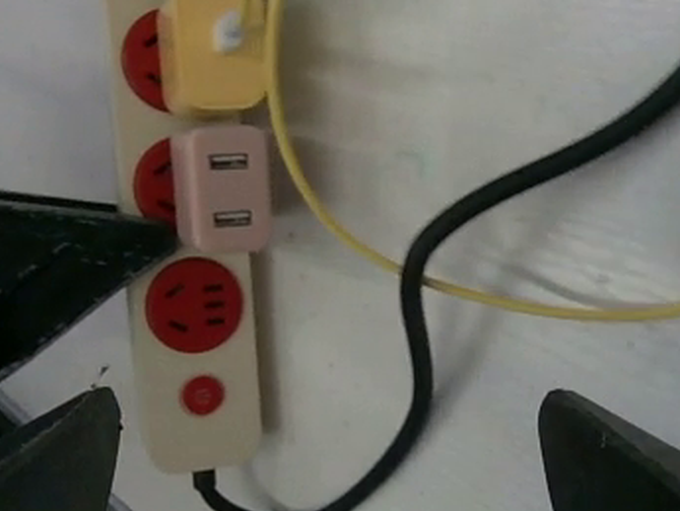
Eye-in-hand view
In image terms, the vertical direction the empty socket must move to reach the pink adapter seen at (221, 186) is up.
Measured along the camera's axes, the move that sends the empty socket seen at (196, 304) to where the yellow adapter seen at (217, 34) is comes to 17 millimetres right, 81 millimetres up and 58 millimetres back.
